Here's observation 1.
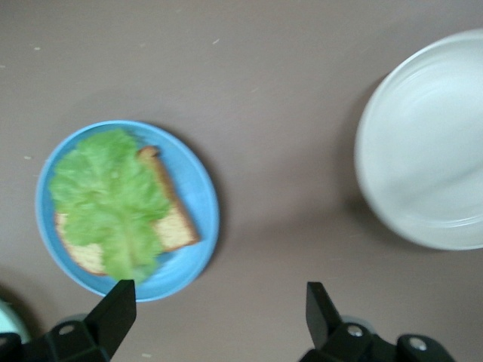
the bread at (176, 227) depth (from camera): 307 mm
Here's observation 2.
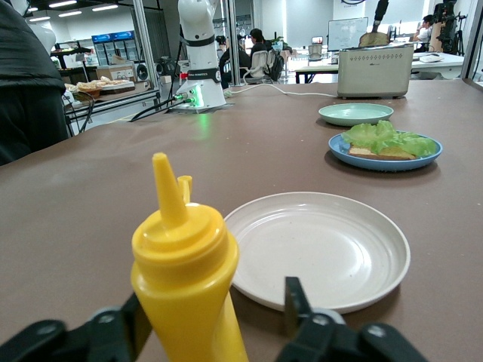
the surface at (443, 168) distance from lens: 491 mm
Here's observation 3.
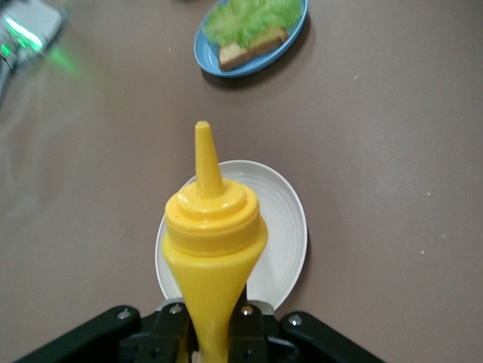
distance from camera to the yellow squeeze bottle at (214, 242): 107 mm
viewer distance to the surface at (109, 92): 618 mm
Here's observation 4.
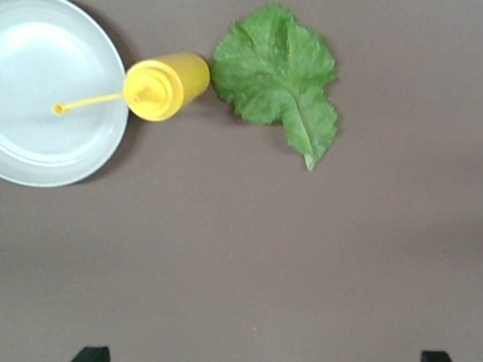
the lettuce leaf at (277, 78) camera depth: 533 mm
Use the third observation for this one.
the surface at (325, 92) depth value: 383 mm
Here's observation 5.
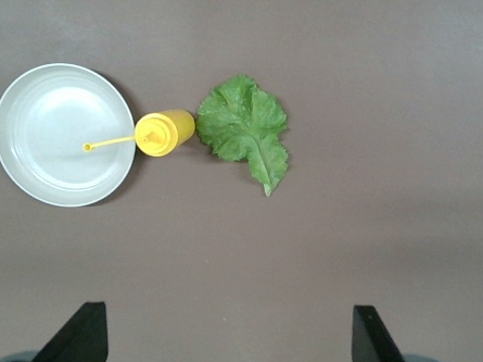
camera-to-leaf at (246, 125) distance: 582 mm
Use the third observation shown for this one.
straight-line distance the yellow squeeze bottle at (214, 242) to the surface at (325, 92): 332 mm
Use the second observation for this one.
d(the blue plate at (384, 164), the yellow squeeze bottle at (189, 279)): 457 mm
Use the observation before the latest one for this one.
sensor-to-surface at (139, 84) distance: 410 mm
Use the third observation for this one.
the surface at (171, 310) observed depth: 117 mm
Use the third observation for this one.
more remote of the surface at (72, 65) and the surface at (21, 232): the surface at (72, 65)
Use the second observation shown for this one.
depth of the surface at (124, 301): 278 mm
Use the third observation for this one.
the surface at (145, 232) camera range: 428 mm
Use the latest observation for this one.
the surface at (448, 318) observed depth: 635 mm
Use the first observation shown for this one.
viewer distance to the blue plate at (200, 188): 308 mm
